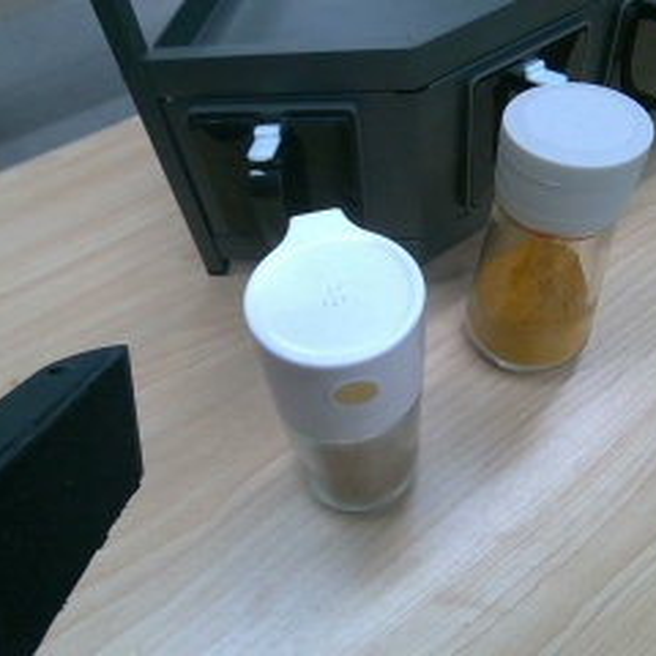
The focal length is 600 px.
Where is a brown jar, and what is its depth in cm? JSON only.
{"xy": [534, 299], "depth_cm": 33.4}
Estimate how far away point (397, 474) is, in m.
0.32
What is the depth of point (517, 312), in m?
0.35
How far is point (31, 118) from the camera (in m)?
1.78
